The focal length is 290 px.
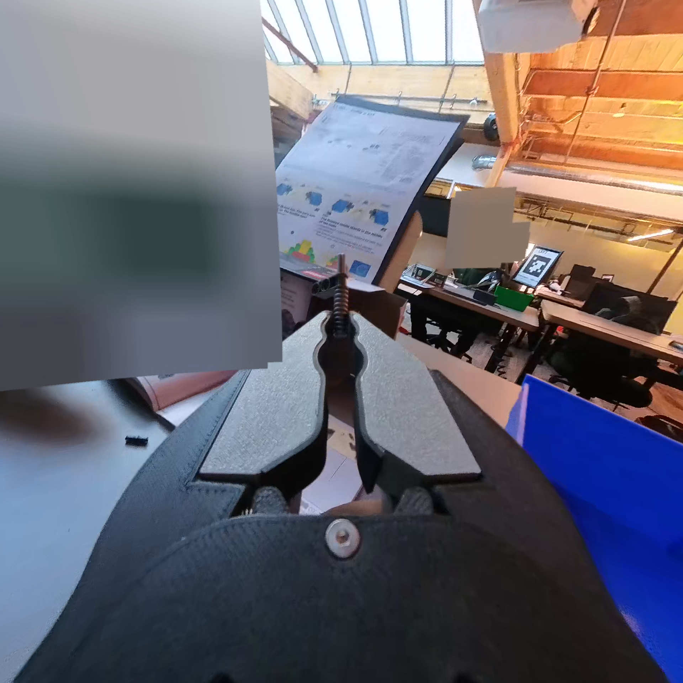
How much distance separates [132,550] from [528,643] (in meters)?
0.064

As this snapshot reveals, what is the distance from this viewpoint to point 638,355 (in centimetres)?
160.1

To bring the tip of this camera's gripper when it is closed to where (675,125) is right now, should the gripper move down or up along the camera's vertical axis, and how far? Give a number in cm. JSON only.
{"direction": "up", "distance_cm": 297.4}

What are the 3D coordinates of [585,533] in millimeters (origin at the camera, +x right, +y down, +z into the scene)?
(234, 184, 275)

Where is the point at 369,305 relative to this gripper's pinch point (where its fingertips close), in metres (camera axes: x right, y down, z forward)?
(0.035, -0.031, 0.204)

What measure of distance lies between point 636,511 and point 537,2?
323.7 cm

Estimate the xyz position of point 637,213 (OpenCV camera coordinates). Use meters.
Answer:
(4.987, -2.147, 4.825)

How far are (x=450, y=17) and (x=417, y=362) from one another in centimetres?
754.1

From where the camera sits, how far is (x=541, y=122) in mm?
4801

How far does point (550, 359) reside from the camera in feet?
6.501

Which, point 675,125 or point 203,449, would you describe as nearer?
point 203,449

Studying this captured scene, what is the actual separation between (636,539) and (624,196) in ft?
23.005

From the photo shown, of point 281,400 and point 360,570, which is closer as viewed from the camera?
point 360,570

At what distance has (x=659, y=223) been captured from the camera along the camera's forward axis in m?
4.769

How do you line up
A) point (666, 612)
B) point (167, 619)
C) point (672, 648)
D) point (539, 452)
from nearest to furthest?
point (167, 619) < point (672, 648) < point (666, 612) < point (539, 452)

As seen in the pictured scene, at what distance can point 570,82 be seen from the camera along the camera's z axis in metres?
3.881

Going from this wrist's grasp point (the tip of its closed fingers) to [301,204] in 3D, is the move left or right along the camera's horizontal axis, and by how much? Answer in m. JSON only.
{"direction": "left", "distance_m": 0.074}

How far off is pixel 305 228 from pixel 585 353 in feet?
6.449

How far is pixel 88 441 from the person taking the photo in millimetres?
231

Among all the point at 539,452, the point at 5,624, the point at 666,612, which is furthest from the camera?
the point at 539,452

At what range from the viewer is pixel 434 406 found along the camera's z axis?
0.082 meters

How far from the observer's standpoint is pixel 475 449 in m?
0.070

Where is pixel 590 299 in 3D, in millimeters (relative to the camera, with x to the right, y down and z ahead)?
(1777, -299, 2047)

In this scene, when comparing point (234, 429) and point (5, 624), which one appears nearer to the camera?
point (234, 429)

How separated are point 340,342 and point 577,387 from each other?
82.91 inches

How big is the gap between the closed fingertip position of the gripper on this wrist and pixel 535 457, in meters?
0.333

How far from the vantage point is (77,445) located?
226mm
